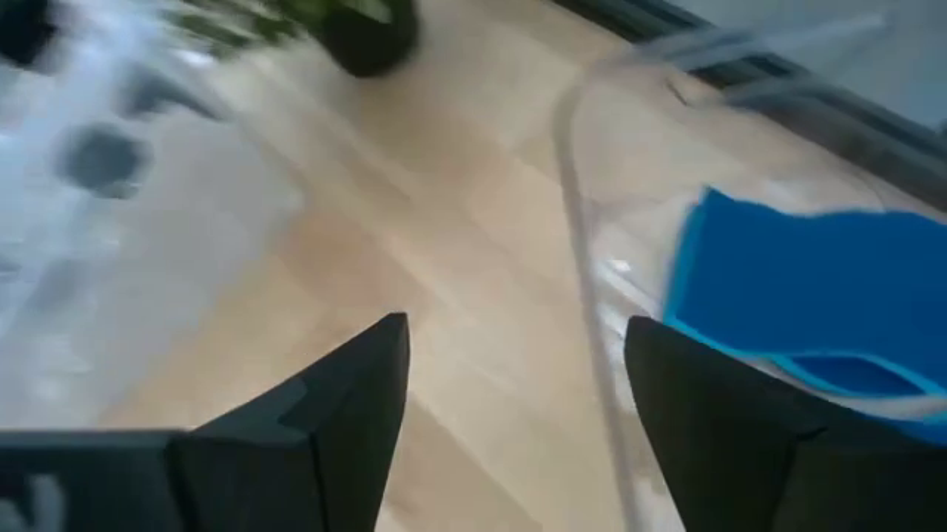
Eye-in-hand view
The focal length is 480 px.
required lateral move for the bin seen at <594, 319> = Right.
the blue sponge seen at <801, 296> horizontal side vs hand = Right.
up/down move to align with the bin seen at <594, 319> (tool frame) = 55mm down.
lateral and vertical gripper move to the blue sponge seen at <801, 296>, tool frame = 134mm to the right, 31mm down.
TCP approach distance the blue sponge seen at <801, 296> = 97mm.
